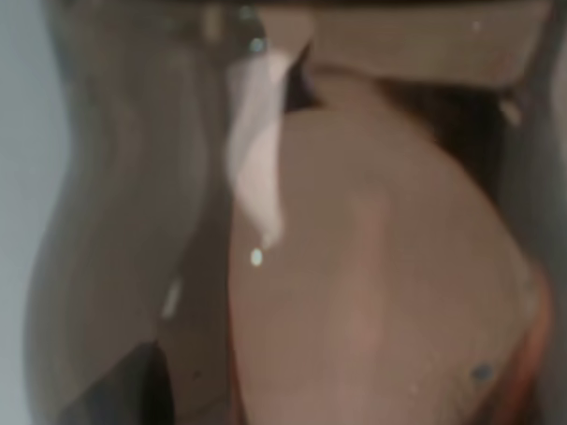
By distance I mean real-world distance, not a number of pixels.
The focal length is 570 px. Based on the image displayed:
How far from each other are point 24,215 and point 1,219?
0.01m

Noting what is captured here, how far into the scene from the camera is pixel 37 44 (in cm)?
31.7

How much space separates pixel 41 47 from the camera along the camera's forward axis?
12.49 inches

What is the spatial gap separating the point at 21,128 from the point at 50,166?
0.085 feet

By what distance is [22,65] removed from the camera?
317mm

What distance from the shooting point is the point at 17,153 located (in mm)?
320

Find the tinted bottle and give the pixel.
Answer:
(360, 272)

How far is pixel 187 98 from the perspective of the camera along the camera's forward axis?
1.031 feet

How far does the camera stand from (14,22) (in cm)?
31.0

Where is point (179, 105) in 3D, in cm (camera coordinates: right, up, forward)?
(-5.8, 6.0, 31.6)

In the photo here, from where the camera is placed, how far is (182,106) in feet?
1.03

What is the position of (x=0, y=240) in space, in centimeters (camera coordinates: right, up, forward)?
(-15.8, -1.6, 32.1)

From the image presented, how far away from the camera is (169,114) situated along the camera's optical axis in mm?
317
